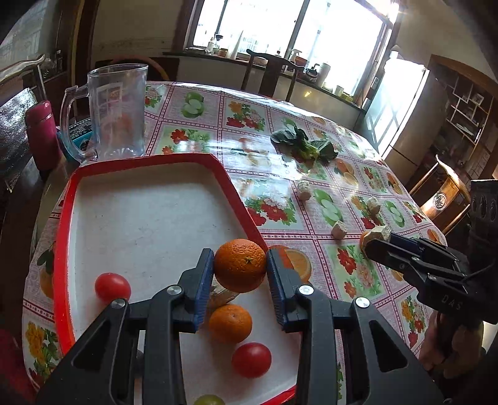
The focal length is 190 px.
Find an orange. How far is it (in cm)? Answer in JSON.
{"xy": [239, 265], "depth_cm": 11.0}
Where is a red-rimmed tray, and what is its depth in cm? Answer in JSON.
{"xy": [149, 160], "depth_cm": 23.6}
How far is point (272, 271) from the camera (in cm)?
9.8
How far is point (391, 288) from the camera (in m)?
0.217
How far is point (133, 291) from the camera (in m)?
0.145
